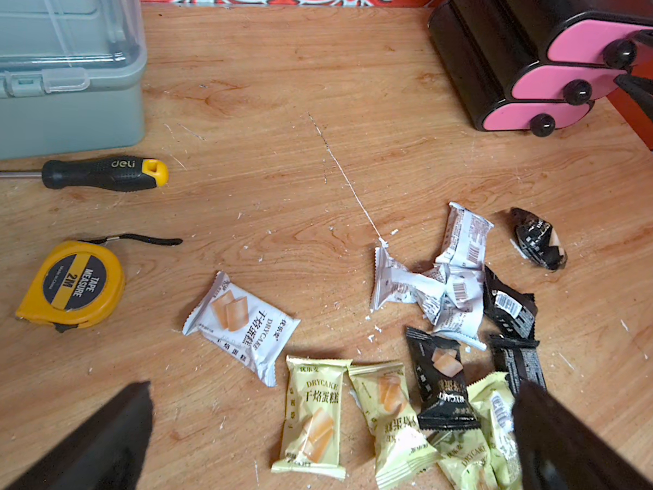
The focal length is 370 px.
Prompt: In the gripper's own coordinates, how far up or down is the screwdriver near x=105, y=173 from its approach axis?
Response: 4 centimetres down.

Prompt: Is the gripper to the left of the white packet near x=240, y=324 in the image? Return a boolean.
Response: False

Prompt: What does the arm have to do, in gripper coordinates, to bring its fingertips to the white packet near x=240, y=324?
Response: 7 centimetres left, then 14 centimetres down, then 16 centimetres forward.

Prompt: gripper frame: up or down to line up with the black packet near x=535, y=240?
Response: Down.

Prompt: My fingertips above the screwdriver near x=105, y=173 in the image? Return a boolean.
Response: False.

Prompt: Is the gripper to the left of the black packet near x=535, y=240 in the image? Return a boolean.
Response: True

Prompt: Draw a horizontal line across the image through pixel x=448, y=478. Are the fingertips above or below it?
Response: Above.

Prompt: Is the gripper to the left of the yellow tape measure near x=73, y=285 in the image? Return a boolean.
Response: False

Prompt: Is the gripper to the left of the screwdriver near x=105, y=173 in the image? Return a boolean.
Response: False

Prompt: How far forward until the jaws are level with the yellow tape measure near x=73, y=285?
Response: 15 centimetres.

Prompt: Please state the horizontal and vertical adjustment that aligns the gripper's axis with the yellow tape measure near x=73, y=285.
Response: 19 centimetres left, then 10 centimetres down.

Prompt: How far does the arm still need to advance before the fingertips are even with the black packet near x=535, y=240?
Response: 29 centimetres forward.

